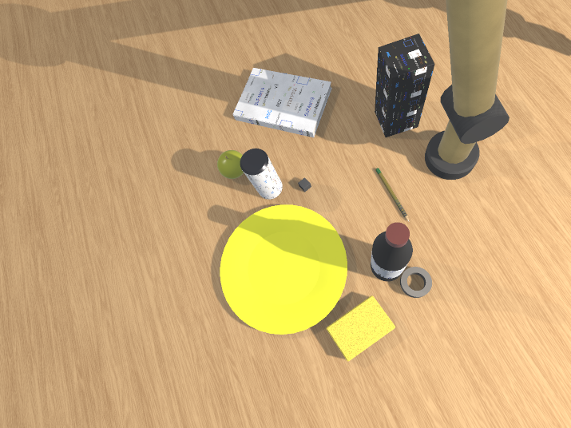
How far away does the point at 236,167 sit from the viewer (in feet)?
2.52

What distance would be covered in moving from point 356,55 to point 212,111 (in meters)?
0.36

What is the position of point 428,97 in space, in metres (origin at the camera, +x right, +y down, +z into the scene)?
(0.306, -0.250, 0.784)

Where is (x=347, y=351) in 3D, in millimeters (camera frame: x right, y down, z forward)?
(106, 234, 633)

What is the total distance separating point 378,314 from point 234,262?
290mm

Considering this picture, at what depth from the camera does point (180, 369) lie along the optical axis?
709mm

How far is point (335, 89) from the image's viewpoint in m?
0.83

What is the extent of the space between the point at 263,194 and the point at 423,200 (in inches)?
12.46

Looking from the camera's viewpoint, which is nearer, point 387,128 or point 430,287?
point 430,287

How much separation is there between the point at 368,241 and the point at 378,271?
0.10 metres

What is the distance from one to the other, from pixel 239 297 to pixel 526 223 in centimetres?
54.8

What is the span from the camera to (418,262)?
68.4 centimetres

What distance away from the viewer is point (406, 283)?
65.9cm

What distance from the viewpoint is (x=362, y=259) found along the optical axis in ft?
2.32

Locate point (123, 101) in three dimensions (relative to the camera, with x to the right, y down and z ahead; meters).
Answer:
(-0.409, -0.285, 0.943)

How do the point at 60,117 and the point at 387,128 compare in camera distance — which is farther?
the point at 60,117

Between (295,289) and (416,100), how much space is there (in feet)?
1.36

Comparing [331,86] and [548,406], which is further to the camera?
[331,86]

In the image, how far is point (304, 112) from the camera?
805 mm

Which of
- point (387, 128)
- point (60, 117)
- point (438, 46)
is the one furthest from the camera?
point (60, 117)

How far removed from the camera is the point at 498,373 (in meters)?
0.61

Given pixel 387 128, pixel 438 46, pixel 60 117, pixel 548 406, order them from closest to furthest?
pixel 548 406 < pixel 387 128 < pixel 438 46 < pixel 60 117

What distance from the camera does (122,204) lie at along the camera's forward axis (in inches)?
33.35
